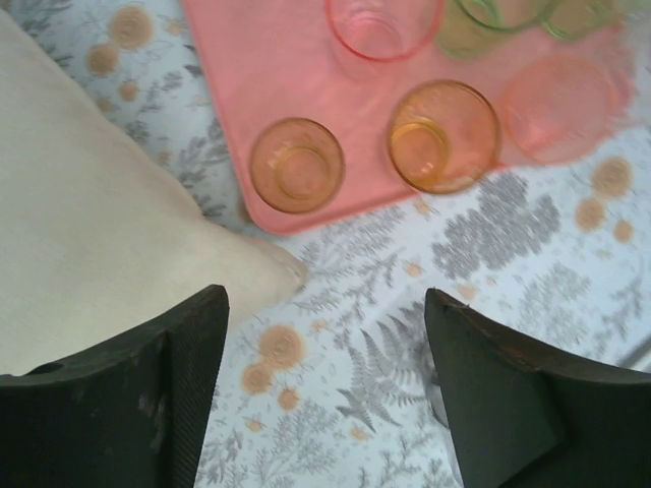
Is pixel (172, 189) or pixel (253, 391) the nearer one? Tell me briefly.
The closer one is pixel (172, 189).
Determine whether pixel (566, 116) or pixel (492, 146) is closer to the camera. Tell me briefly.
That's pixel (492, 146).
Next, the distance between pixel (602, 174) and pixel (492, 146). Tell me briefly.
roughly 17.2 centimeters
